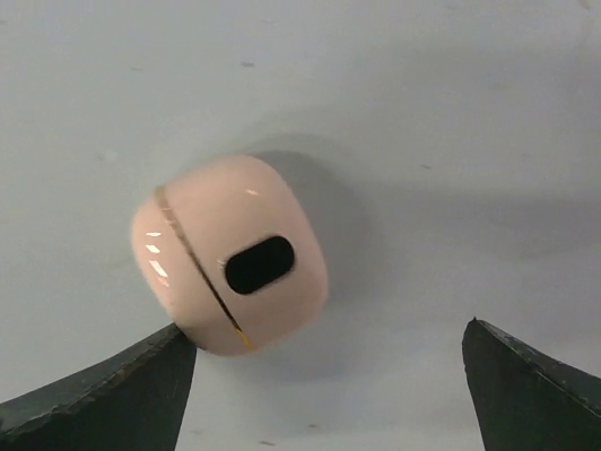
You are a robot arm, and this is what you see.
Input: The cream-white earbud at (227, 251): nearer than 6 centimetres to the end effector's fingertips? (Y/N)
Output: Y.
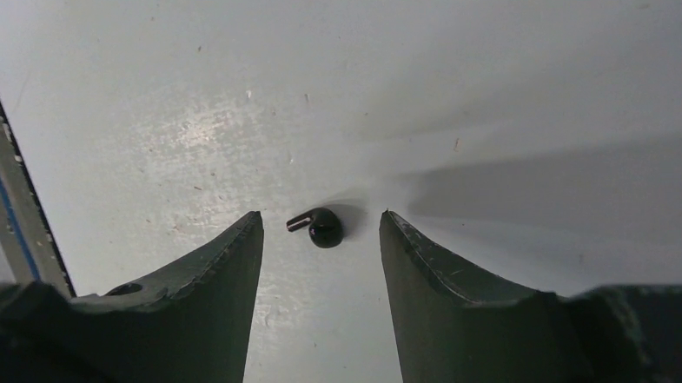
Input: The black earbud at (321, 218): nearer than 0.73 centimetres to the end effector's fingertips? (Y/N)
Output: N.
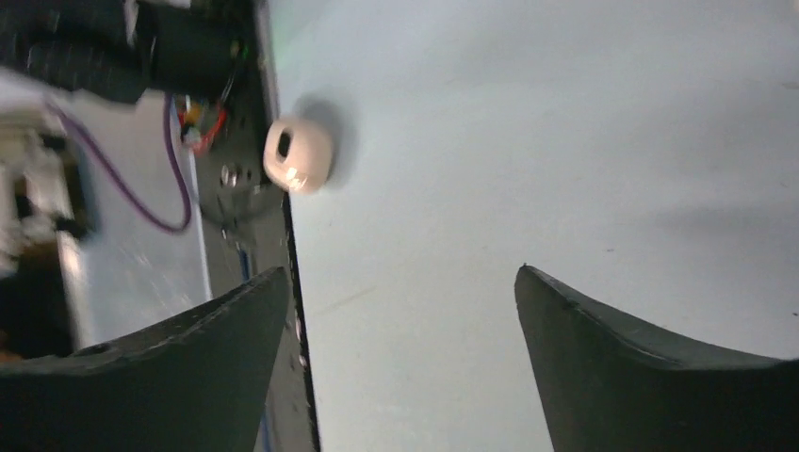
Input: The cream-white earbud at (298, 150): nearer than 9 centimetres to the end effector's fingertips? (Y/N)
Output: N.
